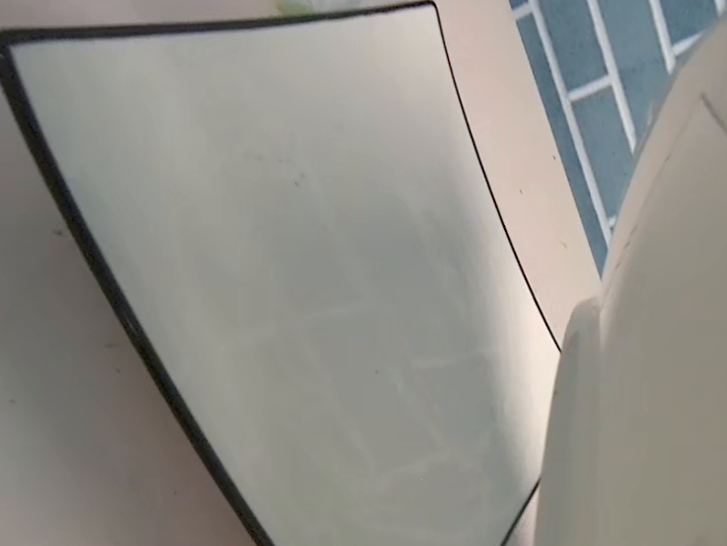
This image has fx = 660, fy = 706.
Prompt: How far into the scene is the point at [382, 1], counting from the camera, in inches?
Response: 13.9 in

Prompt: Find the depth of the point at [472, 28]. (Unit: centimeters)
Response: 41.8 cm

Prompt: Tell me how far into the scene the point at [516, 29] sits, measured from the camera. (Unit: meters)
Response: 0.468 m

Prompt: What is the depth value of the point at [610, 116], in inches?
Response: 18.4 in

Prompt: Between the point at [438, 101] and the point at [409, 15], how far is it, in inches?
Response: 1.6 in

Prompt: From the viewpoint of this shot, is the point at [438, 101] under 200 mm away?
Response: no

